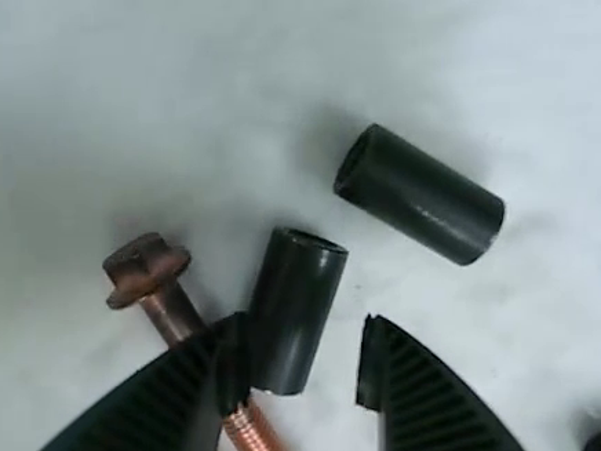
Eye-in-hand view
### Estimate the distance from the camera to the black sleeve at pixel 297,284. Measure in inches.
About 5.1 inches.

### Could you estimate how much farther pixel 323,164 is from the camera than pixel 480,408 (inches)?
About 1.5 inches.

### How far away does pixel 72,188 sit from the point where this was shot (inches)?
About 5.3 inches.

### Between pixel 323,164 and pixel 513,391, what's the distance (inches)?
About 2.8 inches.

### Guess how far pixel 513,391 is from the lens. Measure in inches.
About 5.9 inches.

